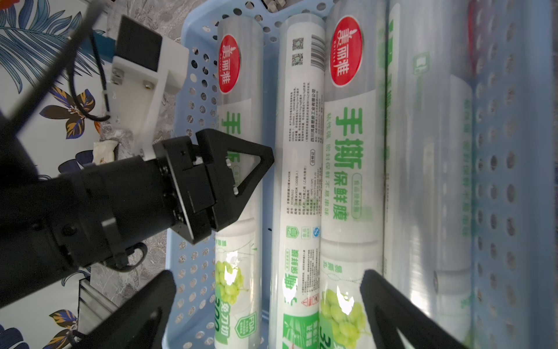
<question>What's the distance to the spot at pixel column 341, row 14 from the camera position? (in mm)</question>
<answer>162 millimetres</answer>
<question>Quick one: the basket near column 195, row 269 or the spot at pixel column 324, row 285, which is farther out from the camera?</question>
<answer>the basket near column 195, row 269</answer>
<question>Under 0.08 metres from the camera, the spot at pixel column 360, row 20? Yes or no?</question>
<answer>no</answer>
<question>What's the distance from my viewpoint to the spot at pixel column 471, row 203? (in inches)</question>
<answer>4.8 inches</answer>
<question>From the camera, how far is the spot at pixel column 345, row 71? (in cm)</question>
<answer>15.6 centimetres</answer>
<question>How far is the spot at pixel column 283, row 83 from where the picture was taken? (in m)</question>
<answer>0.186 metres</answer>
